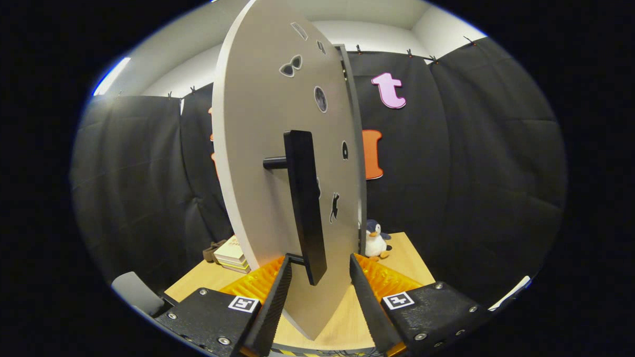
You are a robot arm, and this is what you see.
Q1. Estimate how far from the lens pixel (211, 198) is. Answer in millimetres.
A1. Looks like 993 millimetres.

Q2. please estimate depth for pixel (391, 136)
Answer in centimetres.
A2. Its depth is about 86.0 centimetres.

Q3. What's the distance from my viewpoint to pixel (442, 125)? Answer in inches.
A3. Somewhere near 30.6 inches.

